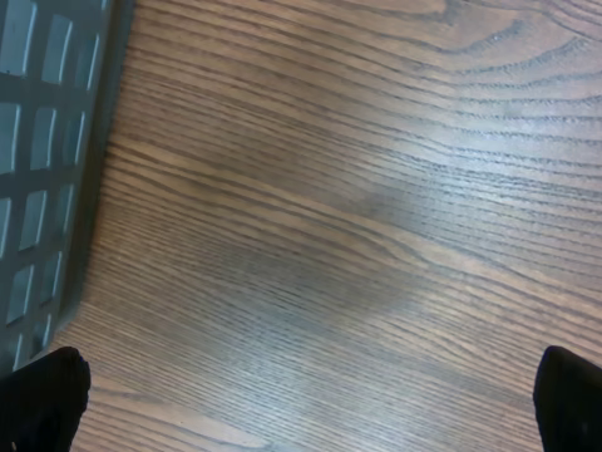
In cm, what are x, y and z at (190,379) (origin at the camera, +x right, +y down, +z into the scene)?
(-7.3, 10.1, 26.8)

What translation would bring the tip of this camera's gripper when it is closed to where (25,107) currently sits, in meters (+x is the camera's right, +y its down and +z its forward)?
(-0.103, -0.079, 0.058)

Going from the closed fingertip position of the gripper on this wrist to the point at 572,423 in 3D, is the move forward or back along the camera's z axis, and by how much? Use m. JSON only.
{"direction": "back", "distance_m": 0.033}

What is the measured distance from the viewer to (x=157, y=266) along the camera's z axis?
256 mm

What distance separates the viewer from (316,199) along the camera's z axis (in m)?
0.236

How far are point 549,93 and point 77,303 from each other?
30.7 cm

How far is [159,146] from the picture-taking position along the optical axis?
24.2 cm

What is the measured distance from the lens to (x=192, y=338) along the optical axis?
0.262 meters

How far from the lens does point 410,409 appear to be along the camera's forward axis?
252 millimetres

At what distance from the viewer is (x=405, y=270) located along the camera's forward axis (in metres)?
0.237

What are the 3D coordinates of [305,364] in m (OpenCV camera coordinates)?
(0.003, 0.087, 0.255)

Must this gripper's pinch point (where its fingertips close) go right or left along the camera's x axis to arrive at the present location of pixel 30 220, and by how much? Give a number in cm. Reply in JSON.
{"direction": "left", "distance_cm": 12.1}

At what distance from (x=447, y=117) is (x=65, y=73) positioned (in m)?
0.185

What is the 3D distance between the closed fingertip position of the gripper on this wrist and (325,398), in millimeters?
180

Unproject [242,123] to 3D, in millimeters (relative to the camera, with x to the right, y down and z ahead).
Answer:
(-33, -59, 234)

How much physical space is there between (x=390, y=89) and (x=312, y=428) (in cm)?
21.4

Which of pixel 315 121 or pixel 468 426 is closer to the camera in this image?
pixel 315 121

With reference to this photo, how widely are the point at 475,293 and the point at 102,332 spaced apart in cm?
23.8

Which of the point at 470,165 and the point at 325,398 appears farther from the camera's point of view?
the point at 325,398

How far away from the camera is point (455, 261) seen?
0.763ft

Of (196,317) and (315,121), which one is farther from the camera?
(196,317)

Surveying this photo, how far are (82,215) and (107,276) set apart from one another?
4.7 cm

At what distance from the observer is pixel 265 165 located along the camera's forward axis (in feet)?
0.776

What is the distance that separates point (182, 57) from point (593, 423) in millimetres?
241

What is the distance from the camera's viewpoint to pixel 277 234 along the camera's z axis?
24.3cm
